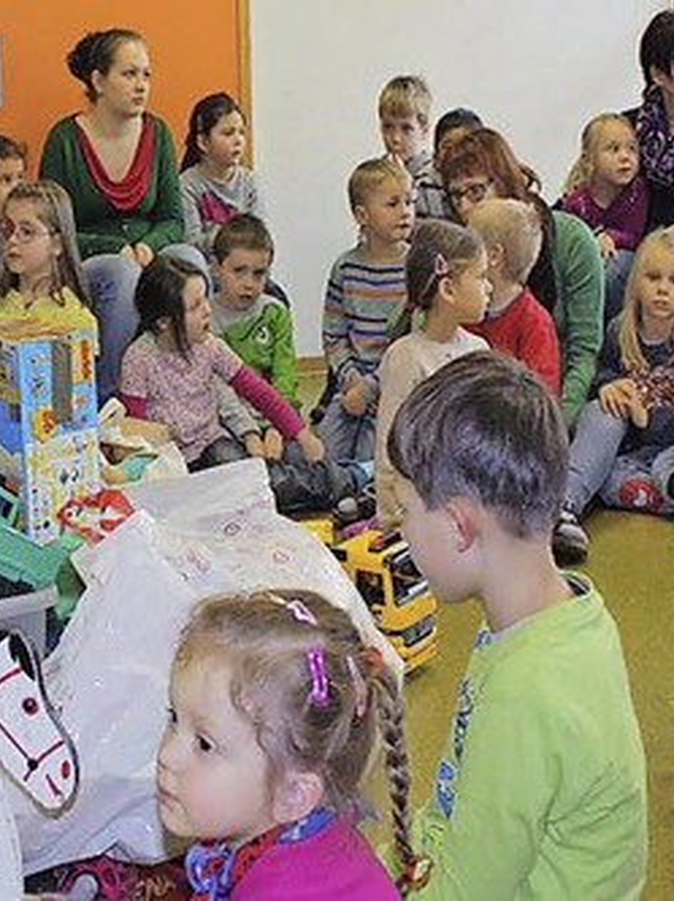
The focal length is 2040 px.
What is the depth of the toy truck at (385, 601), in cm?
372.9
